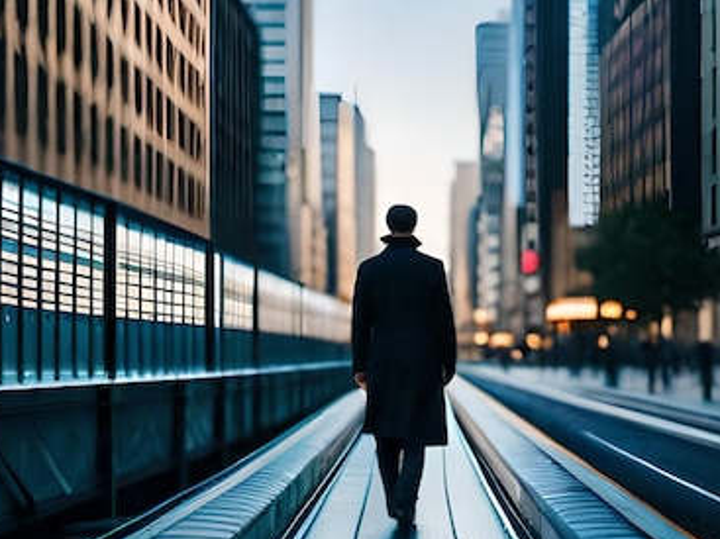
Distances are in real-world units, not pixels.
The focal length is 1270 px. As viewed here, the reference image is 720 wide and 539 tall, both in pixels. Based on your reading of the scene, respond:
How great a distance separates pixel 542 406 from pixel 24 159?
15024 mm

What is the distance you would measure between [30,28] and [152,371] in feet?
22.7

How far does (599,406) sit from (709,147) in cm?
677

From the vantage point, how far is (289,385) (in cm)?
2853

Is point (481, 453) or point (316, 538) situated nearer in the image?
point (316, 538)

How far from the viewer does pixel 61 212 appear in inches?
468

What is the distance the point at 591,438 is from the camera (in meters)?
19.1

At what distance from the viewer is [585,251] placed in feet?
172

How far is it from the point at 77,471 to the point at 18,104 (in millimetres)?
9169

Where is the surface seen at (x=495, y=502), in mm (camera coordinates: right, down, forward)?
(1066, 1840, 10010)

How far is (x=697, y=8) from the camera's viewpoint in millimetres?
27001

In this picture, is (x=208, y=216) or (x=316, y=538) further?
(x=208, y=216)

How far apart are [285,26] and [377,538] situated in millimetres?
45375

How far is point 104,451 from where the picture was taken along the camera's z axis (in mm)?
11835

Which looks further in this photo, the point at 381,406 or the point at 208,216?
the point at 208,216

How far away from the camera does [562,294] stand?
242ft

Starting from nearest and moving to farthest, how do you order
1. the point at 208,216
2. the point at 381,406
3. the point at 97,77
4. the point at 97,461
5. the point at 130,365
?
1. the point at 381,406
2. the point at 97,461
3. the point at 130,365
4. the point at 97,77
5. the point at 208,216

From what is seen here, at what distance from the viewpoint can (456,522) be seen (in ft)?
27.9

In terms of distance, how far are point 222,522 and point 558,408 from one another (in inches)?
858

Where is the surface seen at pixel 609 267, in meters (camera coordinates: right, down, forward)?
(8.89, -0.06, 45.86)

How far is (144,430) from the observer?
1341 centimetres

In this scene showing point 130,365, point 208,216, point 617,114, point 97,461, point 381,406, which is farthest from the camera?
point 208,216

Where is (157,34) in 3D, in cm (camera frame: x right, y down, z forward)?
(-415, -484, 2611)
